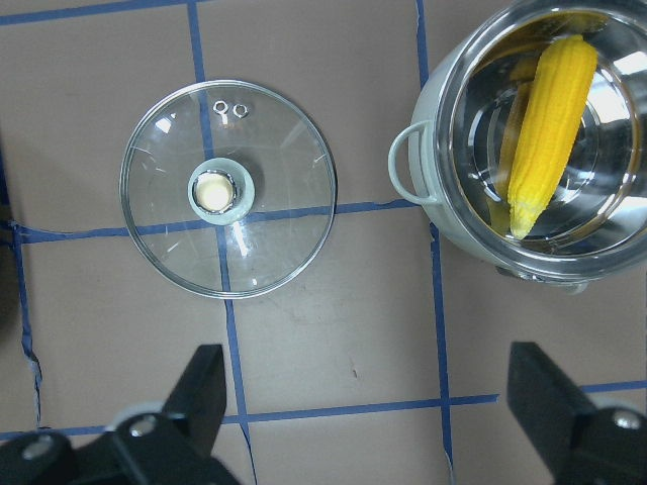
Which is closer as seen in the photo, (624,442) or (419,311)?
(624,442)

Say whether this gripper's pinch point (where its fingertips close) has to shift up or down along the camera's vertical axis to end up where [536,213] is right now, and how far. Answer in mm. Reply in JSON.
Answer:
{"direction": "up", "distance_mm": 64}

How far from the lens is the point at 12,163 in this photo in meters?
0.52

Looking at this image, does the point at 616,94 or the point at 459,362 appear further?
the point at 459,362

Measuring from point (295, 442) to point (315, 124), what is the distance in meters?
0.37

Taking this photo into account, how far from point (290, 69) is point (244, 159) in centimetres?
10.9

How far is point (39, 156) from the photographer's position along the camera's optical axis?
52.1 cm

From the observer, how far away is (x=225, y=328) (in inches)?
21.44

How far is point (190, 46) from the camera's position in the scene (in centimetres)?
50.5

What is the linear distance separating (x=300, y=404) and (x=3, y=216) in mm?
400

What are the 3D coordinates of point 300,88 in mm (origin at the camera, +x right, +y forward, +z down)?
(-33, 509, -164)

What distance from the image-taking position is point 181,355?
549 millimetres

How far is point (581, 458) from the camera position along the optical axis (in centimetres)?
8.2

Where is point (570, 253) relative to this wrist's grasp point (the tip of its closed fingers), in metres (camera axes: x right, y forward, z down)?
(0.196, 0.251, -0.028)

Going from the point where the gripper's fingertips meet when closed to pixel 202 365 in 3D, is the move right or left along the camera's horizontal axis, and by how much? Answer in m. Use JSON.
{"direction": "left", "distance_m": 0.046}

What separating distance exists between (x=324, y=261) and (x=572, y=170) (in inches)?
10.73

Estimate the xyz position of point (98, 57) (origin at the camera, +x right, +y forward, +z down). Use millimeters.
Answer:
(-251, 507, -198)

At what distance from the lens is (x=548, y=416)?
0.12 m

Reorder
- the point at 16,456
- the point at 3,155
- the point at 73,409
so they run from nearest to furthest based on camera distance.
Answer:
the point at 16,456 → the point at 3,155 → the point at 73,409

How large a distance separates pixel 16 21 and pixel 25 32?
1.5 centimetres

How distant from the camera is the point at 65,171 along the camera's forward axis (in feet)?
1.72

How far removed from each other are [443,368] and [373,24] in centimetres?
38.9

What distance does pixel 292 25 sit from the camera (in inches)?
19.72

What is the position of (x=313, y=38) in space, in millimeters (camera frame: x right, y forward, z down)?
(-19, 502, -215)

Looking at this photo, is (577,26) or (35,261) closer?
(577,26)

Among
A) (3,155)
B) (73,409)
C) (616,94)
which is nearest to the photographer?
(616,94)

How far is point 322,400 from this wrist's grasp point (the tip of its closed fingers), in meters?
0.42
